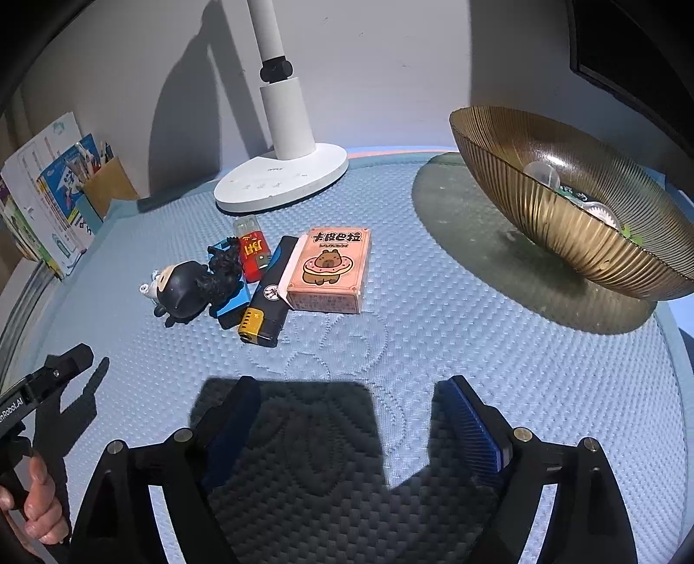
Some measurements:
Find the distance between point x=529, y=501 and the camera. 0.039 m
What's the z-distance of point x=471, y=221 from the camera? 0.184 m
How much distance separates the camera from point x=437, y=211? 0.196 m
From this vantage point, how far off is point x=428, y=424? 0.106 m
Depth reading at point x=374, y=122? 0.289 m
